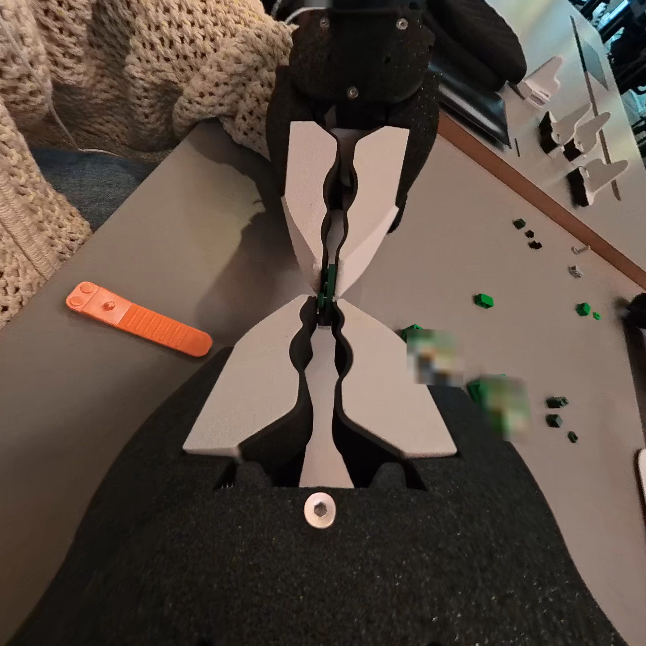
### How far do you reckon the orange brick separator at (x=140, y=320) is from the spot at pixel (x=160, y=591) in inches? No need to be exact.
6

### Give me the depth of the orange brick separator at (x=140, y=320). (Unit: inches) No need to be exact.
6

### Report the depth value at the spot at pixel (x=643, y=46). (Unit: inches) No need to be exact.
99

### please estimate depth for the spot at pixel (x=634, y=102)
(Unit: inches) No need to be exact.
115

